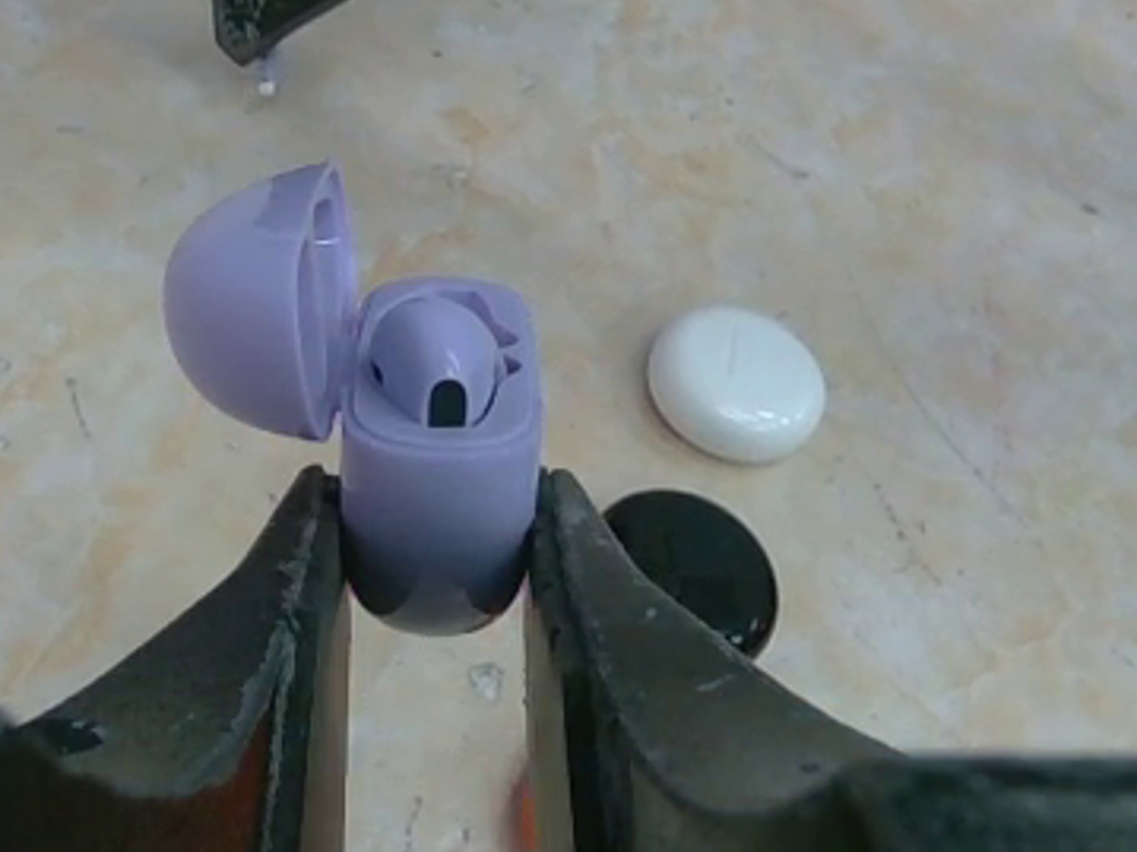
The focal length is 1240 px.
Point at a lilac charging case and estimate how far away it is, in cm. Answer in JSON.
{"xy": [425, 372], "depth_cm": 11.7}
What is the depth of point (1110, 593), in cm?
34.0
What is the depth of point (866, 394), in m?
0.370
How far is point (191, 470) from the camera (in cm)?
30.4
